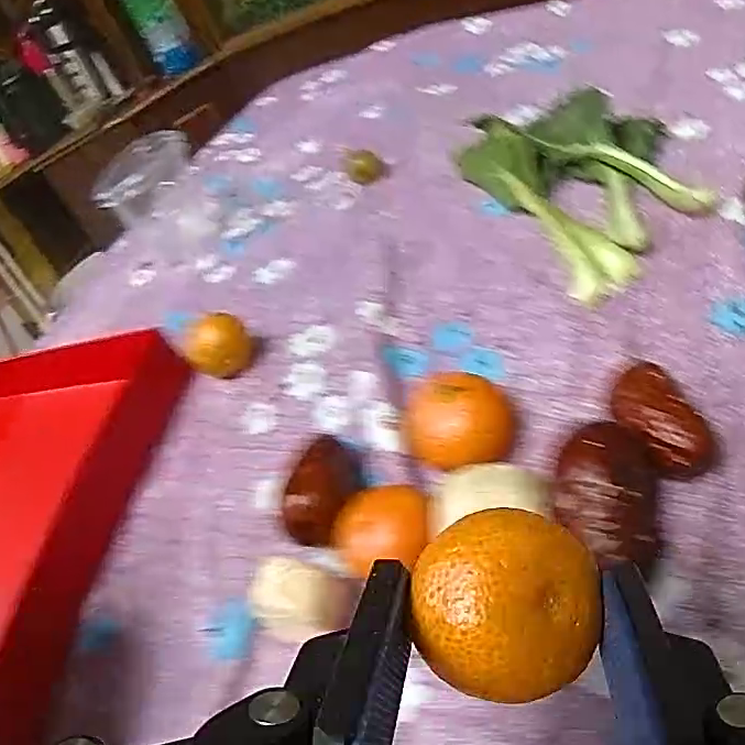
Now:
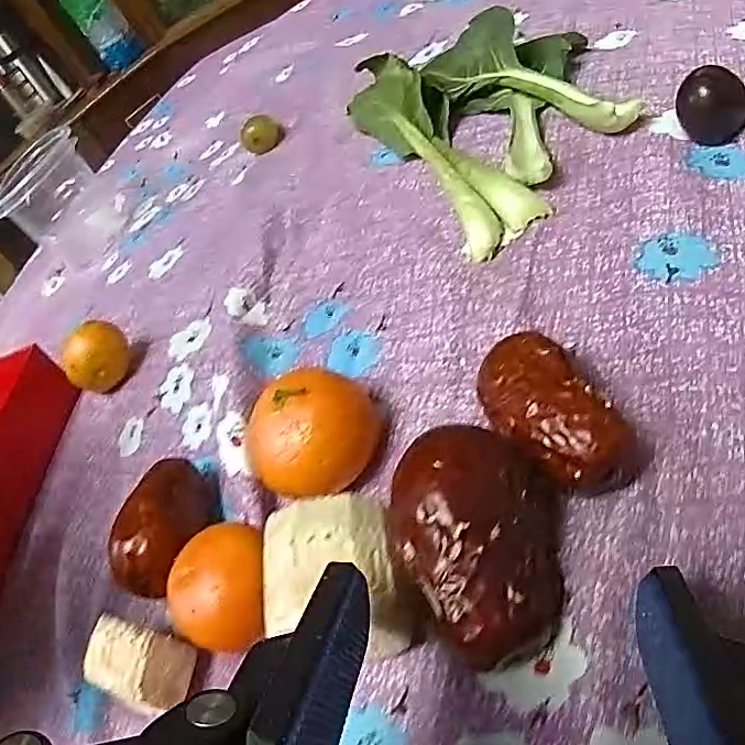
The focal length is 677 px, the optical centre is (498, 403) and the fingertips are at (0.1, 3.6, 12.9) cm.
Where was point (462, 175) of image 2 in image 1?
[570, 233]
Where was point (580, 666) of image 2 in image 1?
[680, 591]
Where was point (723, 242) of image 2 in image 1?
out of view
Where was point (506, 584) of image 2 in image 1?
[635, 531]
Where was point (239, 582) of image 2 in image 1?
[412, 530]
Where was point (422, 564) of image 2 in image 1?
[582, 512]
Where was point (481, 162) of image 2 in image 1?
[582, 223]
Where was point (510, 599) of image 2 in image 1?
[640, 540]
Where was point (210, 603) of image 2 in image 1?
[386, 545]
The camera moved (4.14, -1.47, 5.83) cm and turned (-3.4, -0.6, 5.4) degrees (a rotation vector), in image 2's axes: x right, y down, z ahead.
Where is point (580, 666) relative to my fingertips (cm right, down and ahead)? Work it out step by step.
Match in image 1: (680, 591)
Lens distortion: significant, but it mostly cancels in the depth
Corrected for the turn = (680, 591) rotated by (3.4, 0.6, -5.4) degrees = (700, 531)
Shift in y = 531 − 666 = -135 px
Pixels from centre = 531 − 403 = 128 px
Depth = (focal length × move down − pixels from centre × move ahead) ÷ shift = (677 × (-1.47) − 128 × 5.83) ÷ (-135) = (-995.19 − 746.24) ÷ (-135) = -1741.43 ÷ (-135) = 12.9 cm
Right of the camera ≈ 1.7 cm
Down from the camera ≈ 5.3 cm
From the fingertips = (right, down, depth) − fingertips = (1.7, 5.3, 12.9) − (0.1, 3.6, 12.9) = (1.6, 1.7, 0.0) cm
Between the fingers? maybe
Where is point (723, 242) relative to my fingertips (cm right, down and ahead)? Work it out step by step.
Match in image 1: out of view, so can't triangulate
Estimated depth ≈ 18.5 cm
Right of the camera ≈ 6.5 cm
Down from the camera ≈ -4.7 cm
From the fingertips = (right, down, depth) − fingertips = (6.5, -4.7, 18.5) − (0.1, 3.6, 12.9) = (6.4, -8.3, 5.6) cm
Between the fingers? no
